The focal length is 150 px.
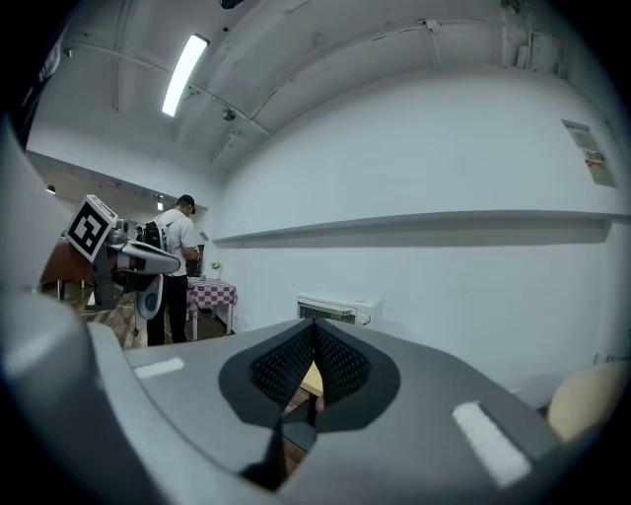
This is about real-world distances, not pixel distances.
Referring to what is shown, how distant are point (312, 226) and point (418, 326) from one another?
1.017 meters

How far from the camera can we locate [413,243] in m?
0.836

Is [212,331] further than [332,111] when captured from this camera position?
Yes

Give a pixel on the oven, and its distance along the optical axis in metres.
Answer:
[339, 308], 0.647 metres

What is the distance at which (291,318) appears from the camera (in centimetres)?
130.8

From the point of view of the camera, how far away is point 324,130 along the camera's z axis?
4.128ft

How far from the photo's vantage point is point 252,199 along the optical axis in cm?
182.2

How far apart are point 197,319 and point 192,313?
941 millimetres

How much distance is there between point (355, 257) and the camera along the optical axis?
1.050 meters

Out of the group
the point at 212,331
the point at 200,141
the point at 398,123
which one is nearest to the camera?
the point at 398,123

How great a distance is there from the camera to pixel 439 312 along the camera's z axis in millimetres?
674

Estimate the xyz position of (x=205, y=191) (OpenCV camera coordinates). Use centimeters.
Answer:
(-235.8, -118.4, 265.9)

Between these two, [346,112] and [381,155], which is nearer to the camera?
[381,155]

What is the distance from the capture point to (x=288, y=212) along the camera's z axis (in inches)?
52.65

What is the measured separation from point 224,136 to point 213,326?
11.049 feet

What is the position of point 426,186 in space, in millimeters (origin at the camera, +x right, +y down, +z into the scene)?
(620, -339, 694)

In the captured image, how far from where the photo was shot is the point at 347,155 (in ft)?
3.443

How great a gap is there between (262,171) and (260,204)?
0.553 metres
